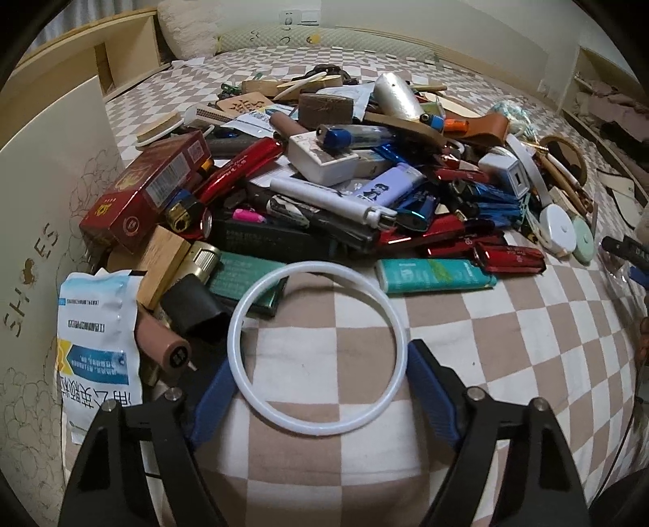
Query: closest to cam between the checked cloth near (507, 345) and the lilac lighter near (385, 189)?
[A] the checked cloth
[B] the lilac lighter
Result: [A]
Query: What distance separates the teal pack near (436, 276) from the camera?
[A] 47 millimetres
[B] 223 millimetres
[C] 79 millimetres
[D] 133 millimetres
Result: [D]
Query: Find the distance between the red carton near (150, 191) and the camera.
[A] 77 millimetres
[B] 107 millimetres
Result: [B]
